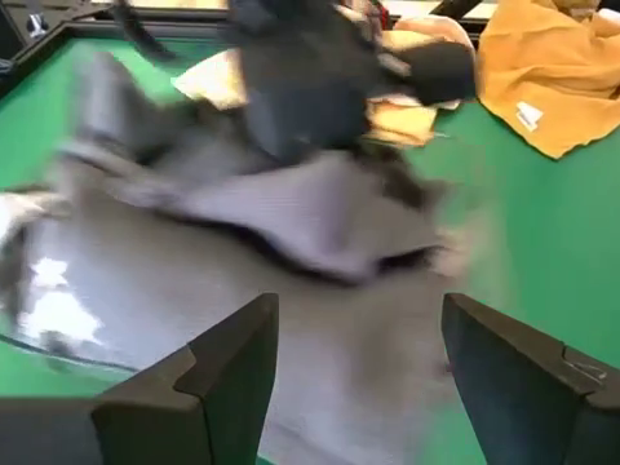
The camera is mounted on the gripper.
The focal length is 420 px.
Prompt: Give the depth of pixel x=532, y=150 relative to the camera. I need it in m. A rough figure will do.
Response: 0.41 m.

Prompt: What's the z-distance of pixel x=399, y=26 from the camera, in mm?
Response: 487 mm.

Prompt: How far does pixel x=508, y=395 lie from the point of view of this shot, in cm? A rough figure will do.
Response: 7 cm.

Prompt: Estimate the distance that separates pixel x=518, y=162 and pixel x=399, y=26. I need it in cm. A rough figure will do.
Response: 22 cm.

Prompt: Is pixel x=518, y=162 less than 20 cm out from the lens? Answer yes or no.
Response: No.

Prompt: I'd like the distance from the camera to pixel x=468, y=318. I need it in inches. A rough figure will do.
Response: 3 in.

